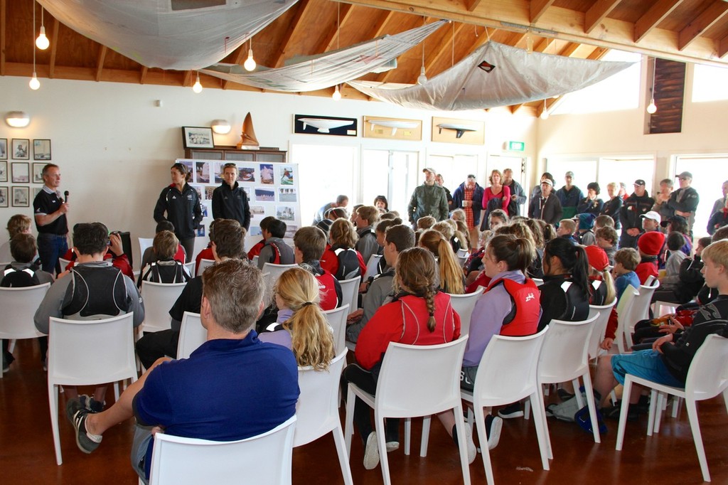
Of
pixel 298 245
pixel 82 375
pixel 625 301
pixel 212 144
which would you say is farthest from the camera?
pixel 212 144

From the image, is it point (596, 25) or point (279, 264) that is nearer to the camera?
point (279, 264)

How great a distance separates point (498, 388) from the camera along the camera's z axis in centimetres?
287

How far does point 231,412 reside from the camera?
165 centimetres

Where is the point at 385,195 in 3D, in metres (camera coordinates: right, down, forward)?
(0.45, -0.97, 11.48)

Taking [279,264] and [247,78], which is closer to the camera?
[279,264]

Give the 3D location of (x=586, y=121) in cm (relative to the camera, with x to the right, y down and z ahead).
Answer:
(465, -252, 1169)

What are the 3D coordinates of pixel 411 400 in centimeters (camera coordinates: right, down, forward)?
(23, 75, 265)

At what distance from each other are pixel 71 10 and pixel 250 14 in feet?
4.36

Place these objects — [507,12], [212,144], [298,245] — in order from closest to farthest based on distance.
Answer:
[298,245] < [507,12] < [212,144]

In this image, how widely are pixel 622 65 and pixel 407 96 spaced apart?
2547 millimetres

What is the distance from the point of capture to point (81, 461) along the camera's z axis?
2961 mm

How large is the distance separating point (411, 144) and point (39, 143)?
6588 millimetres

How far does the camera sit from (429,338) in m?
2.78

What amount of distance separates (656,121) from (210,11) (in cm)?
914

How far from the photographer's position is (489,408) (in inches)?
129

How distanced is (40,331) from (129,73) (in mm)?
6736

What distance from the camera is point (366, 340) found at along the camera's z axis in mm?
2793

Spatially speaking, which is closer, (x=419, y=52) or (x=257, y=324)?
(x=257, y=324)

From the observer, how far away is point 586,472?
3035 millimetres

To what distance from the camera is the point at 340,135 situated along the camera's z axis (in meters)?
10.6

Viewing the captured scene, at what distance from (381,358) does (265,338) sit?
63 cm

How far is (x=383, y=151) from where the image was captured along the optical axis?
11.2 meters
